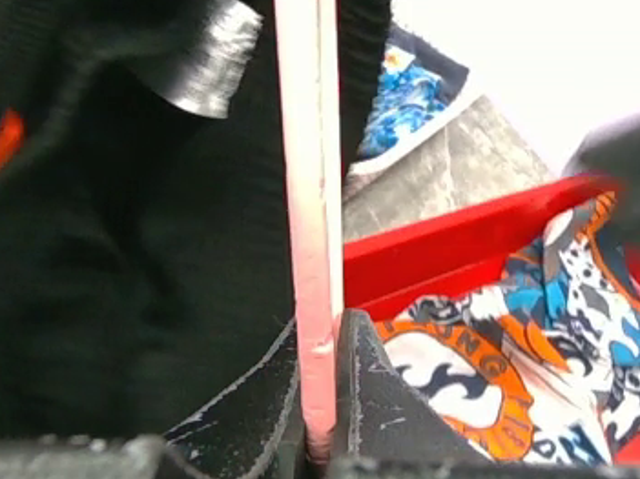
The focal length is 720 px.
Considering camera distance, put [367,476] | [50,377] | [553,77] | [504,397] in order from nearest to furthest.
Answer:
[367,476]
[50,377]
[504,397]
[553,77]

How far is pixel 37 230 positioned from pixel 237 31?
0.078 meters

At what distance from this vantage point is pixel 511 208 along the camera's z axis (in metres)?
0.627

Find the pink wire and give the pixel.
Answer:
[301, 126]

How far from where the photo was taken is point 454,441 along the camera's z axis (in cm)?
7.8

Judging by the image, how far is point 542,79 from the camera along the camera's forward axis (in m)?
0.856

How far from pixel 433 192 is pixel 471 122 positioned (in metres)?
0.151

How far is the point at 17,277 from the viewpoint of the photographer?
0.675ft

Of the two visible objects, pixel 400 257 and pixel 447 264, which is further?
pixel 447 264

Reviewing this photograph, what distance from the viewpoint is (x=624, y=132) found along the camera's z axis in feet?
0.675

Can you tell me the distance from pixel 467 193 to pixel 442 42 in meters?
0.194

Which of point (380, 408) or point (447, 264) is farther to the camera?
point (447, 264)

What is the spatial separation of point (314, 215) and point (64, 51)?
11.9 centimetres

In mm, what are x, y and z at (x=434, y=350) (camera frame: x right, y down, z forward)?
(88, 85, 538)

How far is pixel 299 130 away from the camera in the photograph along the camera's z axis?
0.076 meters

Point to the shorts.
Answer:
(115, 163)

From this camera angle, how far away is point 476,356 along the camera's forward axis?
54.9 centimetres

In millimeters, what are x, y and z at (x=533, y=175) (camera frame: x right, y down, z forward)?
(244, -73, 801)

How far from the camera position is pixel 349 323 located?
0.426 feet
